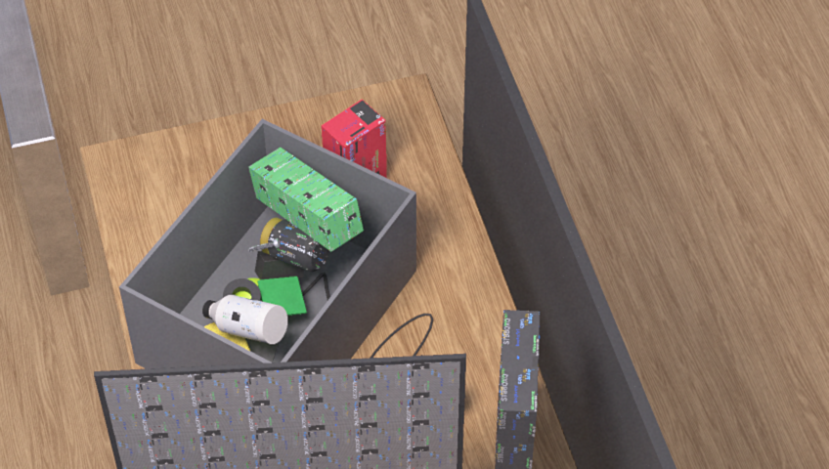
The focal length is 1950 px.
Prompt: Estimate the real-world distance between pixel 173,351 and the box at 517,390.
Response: ~0.59 meters.

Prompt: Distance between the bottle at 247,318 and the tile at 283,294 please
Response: ~0.15 meters.

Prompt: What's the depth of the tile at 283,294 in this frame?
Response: ~3.21 meters.

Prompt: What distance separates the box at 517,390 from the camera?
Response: ~2.86 meters.

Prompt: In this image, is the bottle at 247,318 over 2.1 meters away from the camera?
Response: Yes.

